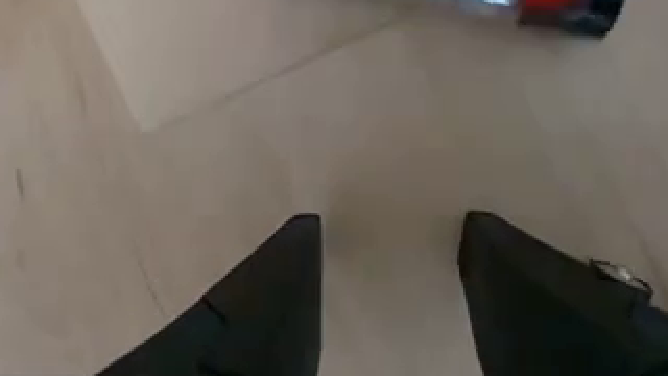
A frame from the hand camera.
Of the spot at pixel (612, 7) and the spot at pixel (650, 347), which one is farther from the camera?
The spot at pixel (612, 7).

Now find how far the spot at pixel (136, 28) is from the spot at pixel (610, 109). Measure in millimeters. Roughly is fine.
About 73 millimeters.

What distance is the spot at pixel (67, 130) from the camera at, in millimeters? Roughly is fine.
About 108 millimeters.

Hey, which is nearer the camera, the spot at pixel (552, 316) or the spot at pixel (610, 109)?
The spot at pixel (552, 316).

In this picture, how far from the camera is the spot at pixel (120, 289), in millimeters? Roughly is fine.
About 113 millimeters.

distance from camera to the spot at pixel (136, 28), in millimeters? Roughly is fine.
About 103 millimeters.

